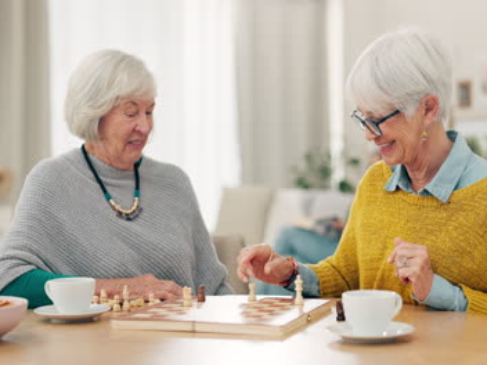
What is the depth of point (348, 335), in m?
2.11
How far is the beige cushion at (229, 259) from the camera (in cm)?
331.3
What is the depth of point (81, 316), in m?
2.34
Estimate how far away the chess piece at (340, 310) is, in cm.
226.6
